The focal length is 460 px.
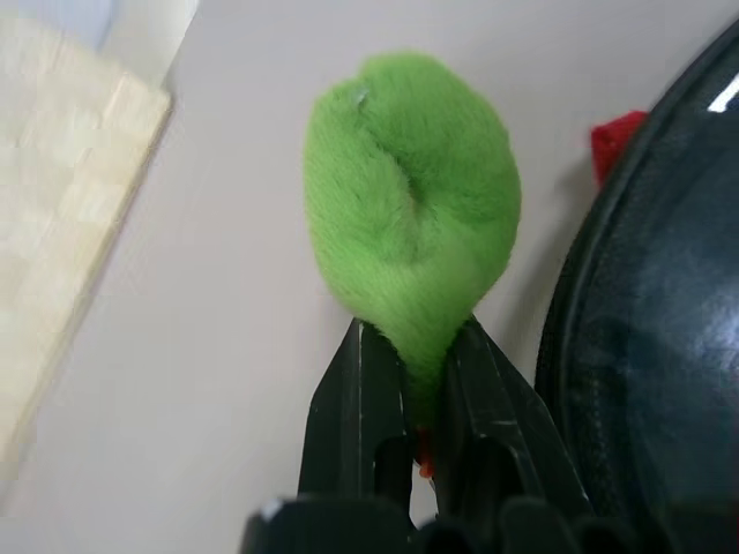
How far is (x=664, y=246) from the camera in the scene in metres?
0.099

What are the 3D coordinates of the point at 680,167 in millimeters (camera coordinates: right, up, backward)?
(68, 25, -100)

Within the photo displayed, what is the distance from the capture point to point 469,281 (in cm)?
7.6

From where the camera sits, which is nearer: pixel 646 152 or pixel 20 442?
pixel 646 152

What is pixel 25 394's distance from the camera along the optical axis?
11.24 inches

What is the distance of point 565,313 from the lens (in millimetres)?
104

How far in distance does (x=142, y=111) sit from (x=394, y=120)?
242mm

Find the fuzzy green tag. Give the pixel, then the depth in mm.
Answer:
[410, 203], 77 mm

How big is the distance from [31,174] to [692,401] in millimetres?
297

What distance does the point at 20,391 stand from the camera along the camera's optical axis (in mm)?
281

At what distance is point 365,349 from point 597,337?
0.059 metres

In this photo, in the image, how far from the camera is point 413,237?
76 mm

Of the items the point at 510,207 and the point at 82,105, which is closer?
the point at 510,207

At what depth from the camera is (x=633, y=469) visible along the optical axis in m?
0.095

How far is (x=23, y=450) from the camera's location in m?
0.290

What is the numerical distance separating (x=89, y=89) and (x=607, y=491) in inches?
11.25

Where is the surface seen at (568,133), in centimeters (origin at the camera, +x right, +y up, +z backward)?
(5.2, 3.8, -11.9)

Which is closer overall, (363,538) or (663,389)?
(363,538)
